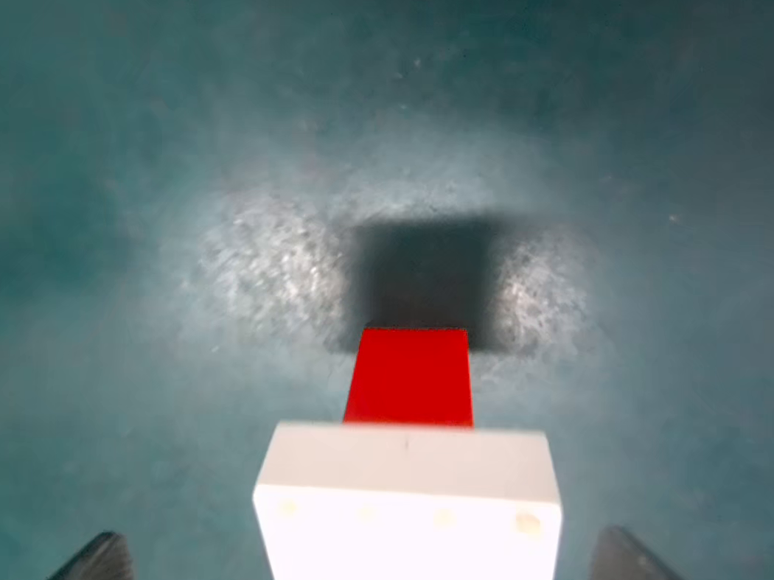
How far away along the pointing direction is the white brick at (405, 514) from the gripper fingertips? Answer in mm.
Around 12 mm to go.
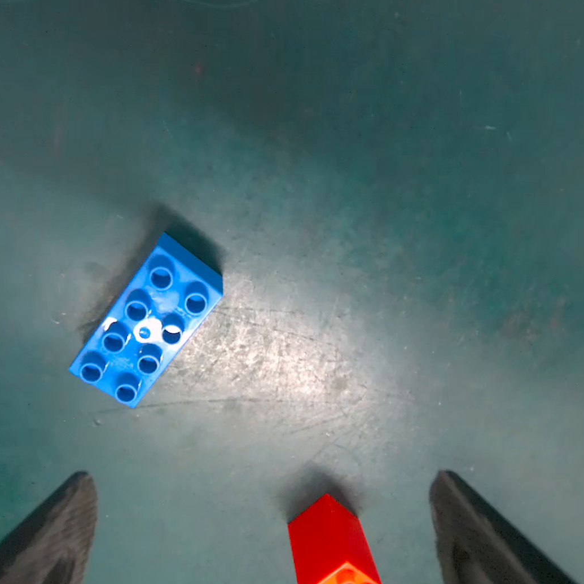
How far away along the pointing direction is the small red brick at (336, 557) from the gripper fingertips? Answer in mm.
Around 49 mm to go.
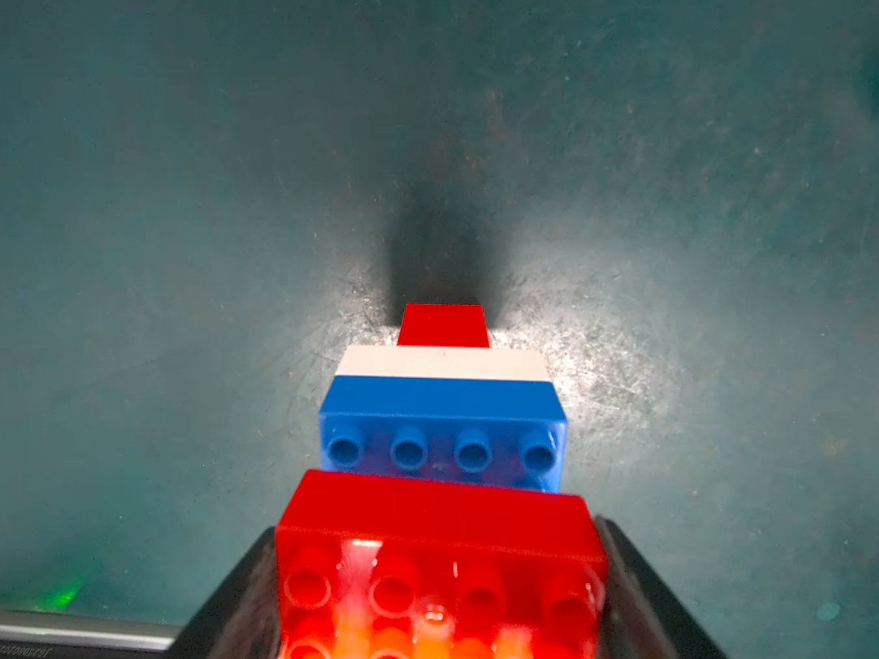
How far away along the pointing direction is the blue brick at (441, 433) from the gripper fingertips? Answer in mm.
Around 22 mm to go.
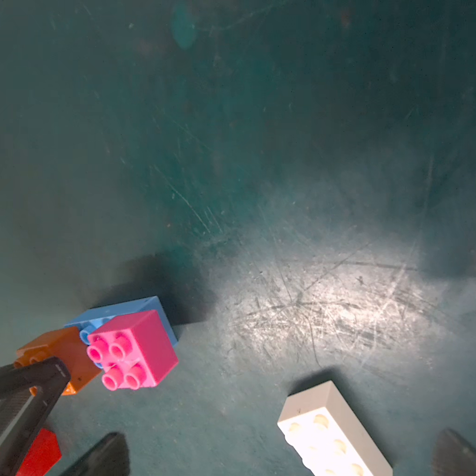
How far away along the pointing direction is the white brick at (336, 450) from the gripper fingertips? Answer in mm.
Around 45 mm to go.
